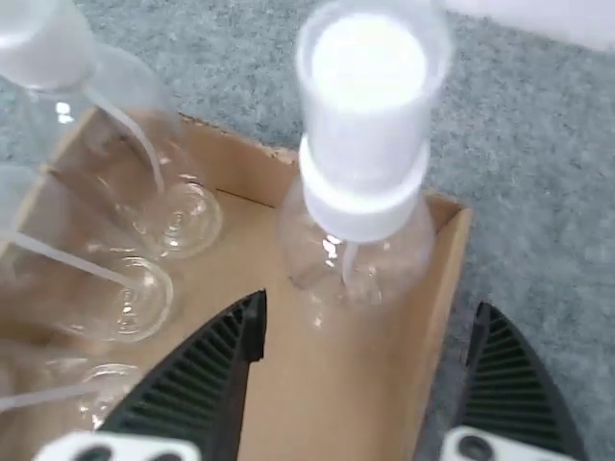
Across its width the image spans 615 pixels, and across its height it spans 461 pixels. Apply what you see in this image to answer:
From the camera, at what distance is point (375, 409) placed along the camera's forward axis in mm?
186

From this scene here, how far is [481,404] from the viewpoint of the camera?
0.085 metres

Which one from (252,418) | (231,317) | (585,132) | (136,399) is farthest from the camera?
(585,132)

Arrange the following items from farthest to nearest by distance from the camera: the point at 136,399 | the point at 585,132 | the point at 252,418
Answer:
the point at 585,132 > the point at 252,418 > the point at 136,399

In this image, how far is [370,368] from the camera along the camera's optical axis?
193 millimetres

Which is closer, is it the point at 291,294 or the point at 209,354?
the point at 209,354

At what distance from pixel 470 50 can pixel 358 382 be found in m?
0.201

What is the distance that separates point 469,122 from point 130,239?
19.0 centimetres

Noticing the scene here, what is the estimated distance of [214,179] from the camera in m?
0.218

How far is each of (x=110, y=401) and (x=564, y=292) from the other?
211 mm

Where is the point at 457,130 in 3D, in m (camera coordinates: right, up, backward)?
(0.077, 0.055, -0.237)

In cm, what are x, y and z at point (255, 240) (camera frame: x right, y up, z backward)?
(-3.1, -0.5, -21.9)

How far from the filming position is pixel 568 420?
0.078m

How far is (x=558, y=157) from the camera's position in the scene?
0.229 metres

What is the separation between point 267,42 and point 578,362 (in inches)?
9.39

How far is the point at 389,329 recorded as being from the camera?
19.8 cm

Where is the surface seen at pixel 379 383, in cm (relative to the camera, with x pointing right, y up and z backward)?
(2.7, -6.7, -19.0)

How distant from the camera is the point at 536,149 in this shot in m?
0.231

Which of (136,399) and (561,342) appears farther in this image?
(561,342)

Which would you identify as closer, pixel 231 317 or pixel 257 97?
pixel 231 317

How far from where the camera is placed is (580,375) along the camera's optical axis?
7.41 inches

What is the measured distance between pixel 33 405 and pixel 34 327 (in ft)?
0.112

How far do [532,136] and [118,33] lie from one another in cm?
25.7
